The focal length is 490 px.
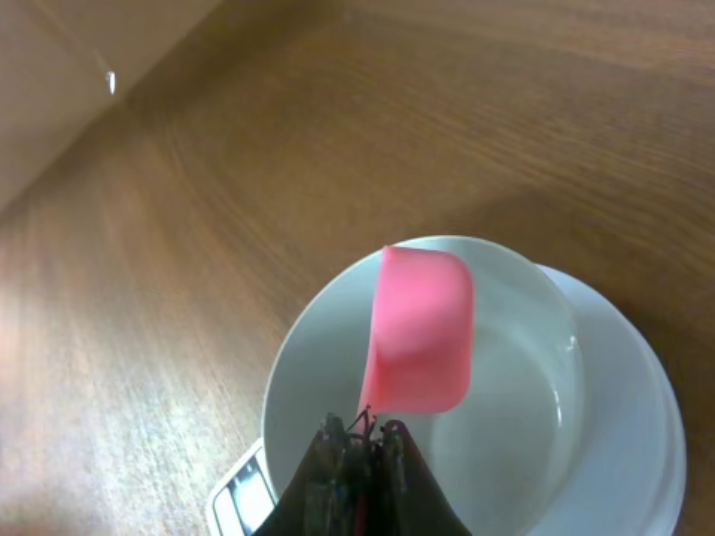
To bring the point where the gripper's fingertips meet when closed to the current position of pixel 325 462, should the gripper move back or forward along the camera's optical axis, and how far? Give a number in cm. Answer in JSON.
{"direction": "back", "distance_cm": 2.2}

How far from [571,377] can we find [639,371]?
0.030 metres

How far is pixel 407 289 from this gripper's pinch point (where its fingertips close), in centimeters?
3.5

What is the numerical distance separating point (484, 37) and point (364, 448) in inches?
15.77

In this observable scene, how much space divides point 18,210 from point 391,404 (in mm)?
863

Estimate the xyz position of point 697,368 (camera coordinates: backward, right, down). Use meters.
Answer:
(-0.198, 0.143, 0.042)

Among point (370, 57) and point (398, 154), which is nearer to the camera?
point (398, 154)

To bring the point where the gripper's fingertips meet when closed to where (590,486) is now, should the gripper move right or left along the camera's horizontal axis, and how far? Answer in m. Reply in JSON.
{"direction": "right", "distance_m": 0.077}

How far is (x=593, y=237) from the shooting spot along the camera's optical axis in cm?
25.3

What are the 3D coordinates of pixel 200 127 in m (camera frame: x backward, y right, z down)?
(-0.587, -0.189, -0.170)

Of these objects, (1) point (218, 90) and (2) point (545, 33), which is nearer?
(2) point (545, 33)

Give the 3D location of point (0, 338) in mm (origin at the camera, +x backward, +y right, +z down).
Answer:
(-553, -402, 80)

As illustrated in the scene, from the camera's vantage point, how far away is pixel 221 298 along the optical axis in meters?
0.386

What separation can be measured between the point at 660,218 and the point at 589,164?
0.183ft

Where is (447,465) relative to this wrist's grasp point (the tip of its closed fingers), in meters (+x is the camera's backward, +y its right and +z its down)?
(-0.091, 0.032, 0.042)

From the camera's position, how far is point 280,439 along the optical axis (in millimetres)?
184

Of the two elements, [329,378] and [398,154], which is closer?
[329,378]

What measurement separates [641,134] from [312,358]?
0.226m

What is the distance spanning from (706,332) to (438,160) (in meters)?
0.201

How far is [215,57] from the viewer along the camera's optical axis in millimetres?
697

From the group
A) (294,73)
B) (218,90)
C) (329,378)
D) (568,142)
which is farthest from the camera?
(218,90)

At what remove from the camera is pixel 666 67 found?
0.289m

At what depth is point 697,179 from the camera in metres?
0.242

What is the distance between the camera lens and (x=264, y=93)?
0.551m

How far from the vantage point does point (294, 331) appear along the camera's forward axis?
0.669 feet

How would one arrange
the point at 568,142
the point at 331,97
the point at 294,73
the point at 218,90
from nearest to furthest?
the point at 568,142, the point at 331,97, the point at 294,73, the point at 218,90

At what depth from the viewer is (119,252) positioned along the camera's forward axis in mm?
517
